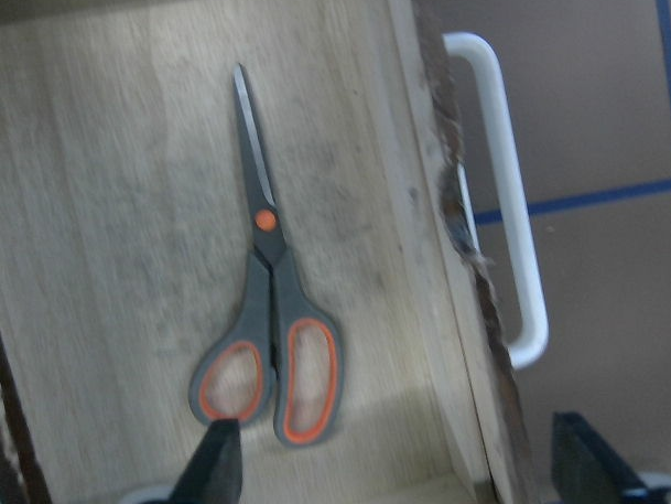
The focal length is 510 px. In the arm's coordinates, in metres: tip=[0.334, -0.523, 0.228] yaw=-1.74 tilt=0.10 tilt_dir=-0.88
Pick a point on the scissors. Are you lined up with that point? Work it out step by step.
Scissors: pixel (278, 311)
Going straight down, the gripper lands at: (364, 343)
Offset right in the picture ≈ -0.044 m
Offset up in the picture ≈ 0.021 m
Picture right, in the arm's axes = (cos(yaw), sin(yaw)) = (cos(-1.74), sin(-1.74)) = (-0.168, -0.986)
Picture up, in the arm's axes = (-sin(yaw), cos(yaw)) = (0.986, -0.168)
Move = offset right × picture right + offset up × picture up = -0.044 × (-0.168, -0.986) + 0.021 × (0.986, -0.168) = (0.028, 0.040) m
Target = tip + move = (0.334, -0.523) + (0.028, 0.040) = (0.362, -0.483) m
Length of the move = √(0.028² + 0.040²) = 0.049 m
Lined up (within 0.02 m)? 0.049 ≥ 0.02, so no
